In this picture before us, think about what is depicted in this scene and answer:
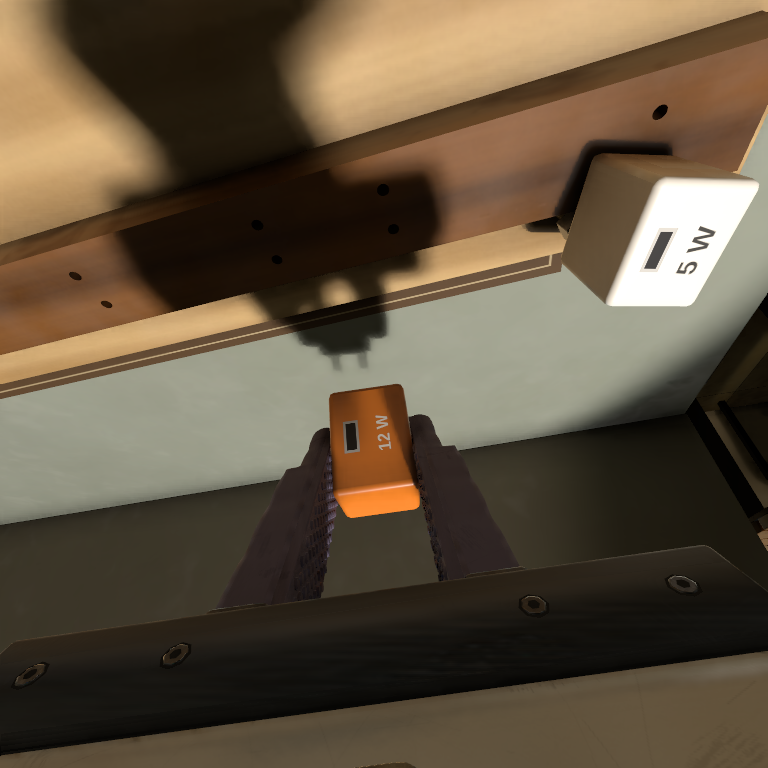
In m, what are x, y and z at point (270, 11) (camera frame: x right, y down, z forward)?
(-0.039, -0.128, 0.138)

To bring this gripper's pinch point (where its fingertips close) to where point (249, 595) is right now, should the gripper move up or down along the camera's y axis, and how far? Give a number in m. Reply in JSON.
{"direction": "down", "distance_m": 0.018}

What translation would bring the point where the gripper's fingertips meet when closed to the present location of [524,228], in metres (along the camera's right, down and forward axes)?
(0.079, -0.112, 0.006)

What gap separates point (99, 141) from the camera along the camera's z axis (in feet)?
0.55

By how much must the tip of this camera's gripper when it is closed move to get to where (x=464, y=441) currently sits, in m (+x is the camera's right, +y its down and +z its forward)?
(0.091, 0.031, 0.225)

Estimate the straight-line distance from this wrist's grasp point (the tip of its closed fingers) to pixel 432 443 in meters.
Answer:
0.05

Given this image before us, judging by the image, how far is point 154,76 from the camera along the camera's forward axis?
0.15m

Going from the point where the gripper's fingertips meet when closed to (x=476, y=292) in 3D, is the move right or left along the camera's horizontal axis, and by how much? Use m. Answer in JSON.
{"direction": "right", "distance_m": 0.065}

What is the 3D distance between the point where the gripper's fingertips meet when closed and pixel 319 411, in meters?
0.17

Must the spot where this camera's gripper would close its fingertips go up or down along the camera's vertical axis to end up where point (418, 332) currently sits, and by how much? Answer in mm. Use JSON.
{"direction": "up", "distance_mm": 68}

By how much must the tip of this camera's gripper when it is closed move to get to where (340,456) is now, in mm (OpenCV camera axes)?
(-14, 0, -35)

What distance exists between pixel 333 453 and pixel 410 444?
33 mm

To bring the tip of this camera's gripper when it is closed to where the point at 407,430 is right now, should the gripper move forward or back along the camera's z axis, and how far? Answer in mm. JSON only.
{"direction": "back", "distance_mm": 31}

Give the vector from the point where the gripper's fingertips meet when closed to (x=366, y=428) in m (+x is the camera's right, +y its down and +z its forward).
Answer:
(-0.003, -0.011, -0.029)

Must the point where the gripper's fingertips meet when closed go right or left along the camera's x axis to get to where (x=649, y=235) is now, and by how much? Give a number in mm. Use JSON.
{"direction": "right", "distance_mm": 94}

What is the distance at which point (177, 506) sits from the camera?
0.50 metres

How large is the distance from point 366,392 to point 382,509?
0.177ft

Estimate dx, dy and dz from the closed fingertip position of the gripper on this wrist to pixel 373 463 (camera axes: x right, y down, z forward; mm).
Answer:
(0, 3, -38)

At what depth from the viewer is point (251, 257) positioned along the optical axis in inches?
7.51
